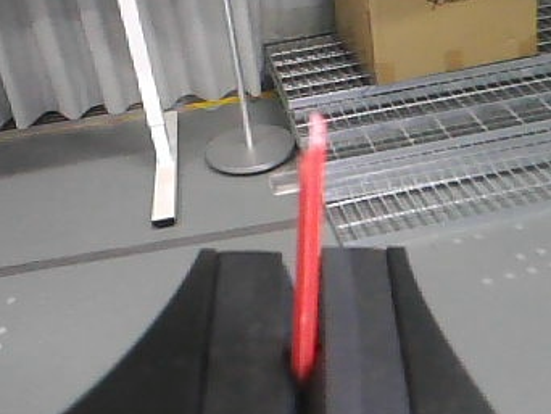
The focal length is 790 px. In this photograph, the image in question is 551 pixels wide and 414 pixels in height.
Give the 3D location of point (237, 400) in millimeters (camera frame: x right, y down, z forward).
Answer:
(-4, 20, 88)

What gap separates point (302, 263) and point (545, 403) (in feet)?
4.94

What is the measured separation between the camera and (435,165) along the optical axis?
207.1 cm

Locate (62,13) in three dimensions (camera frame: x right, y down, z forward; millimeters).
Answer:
(-684, -619, 2521)

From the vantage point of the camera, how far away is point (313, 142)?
5.68 inches

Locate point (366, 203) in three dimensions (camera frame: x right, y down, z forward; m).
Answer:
(0.236, -0.008, 2.060)

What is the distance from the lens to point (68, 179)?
241.0 cm

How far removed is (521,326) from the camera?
1.65 m

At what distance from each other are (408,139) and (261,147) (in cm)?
48.4

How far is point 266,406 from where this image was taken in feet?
0.29

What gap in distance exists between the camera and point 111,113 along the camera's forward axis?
270.2cm

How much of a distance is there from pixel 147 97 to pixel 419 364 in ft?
7.17

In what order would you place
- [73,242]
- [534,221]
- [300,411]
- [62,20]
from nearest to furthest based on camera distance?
[300,411] < [534,221] < [73,242] < [62,20]

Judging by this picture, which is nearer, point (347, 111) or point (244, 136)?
point (347, 111)

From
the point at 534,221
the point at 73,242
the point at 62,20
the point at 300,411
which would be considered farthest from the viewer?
the point at 62,20

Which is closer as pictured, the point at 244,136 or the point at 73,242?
the point at 73,242

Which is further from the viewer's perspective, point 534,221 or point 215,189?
point 215,189

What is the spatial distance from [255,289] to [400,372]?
1.04 inches

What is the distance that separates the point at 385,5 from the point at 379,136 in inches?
13.83

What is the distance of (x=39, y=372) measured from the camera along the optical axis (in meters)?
1.73

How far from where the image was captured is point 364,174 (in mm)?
2056

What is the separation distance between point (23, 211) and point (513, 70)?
144.1 cm

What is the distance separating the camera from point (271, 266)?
0.12 meters
